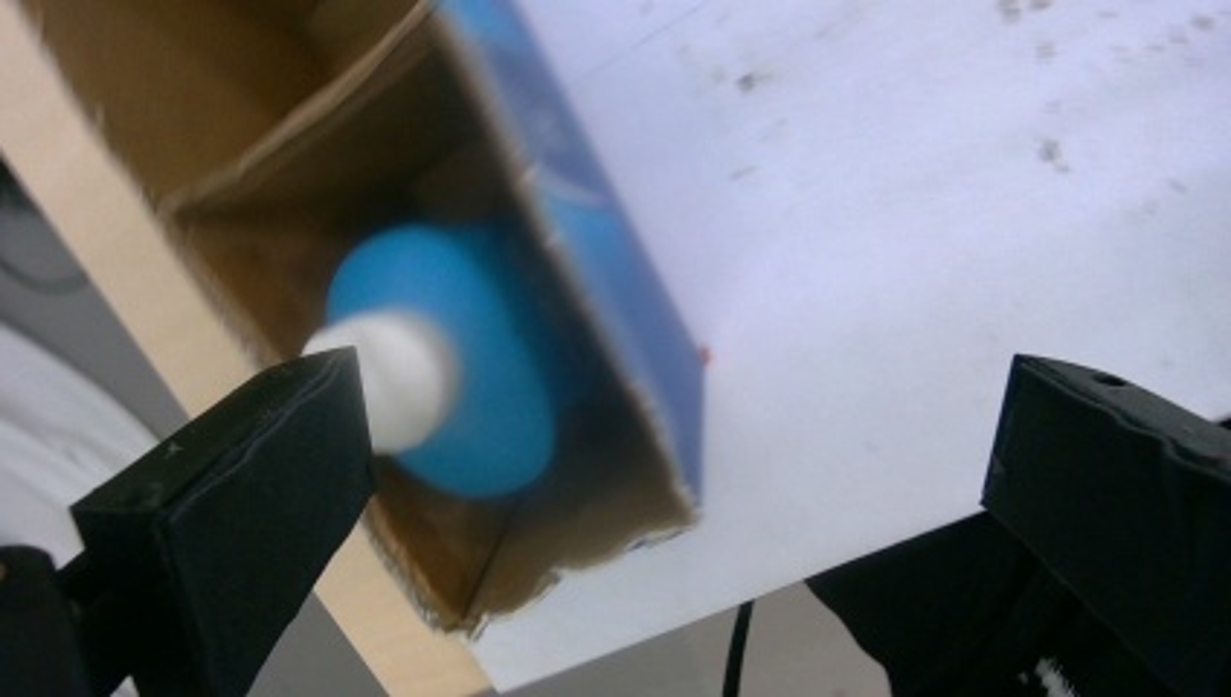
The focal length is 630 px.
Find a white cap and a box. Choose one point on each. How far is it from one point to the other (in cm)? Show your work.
White cap: at (407, 358), depth ≈ 14.0 cm
Box: at (306, 123), depth ≈ 16.1 cm
Offset in the image plane ≈ 6.9 cm
Depth offset = 16.1 - 14.0 = 2.1 cm
Total distance = sqrt(offset in the image plane^2 + depth offset^2) = sqrt(6.9^2 + 2.1^2) = 7.2 cm
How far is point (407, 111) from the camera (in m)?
0.206
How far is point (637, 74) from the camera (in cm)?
30.0
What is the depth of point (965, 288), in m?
0.311
